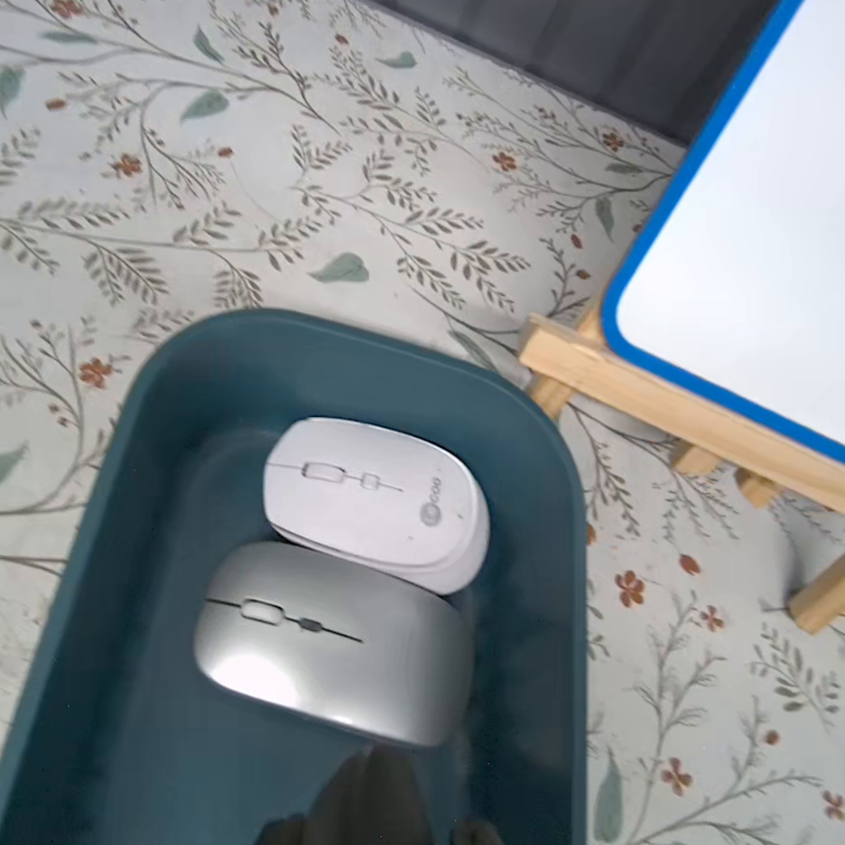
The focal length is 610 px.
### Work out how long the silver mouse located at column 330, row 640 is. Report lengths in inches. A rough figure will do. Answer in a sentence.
At full length, the silver mouse located at column 330, row 640 measures close to 4 inches.

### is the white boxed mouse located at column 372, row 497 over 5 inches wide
No.

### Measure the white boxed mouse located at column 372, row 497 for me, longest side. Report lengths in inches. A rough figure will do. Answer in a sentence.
End to end, the white boxed mouse located at column 372, row 497 spans about 4 inches.

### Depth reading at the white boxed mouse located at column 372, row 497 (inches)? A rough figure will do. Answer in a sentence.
The depth of the white boxed mouse located at column 372, row 497 is 9 inches.

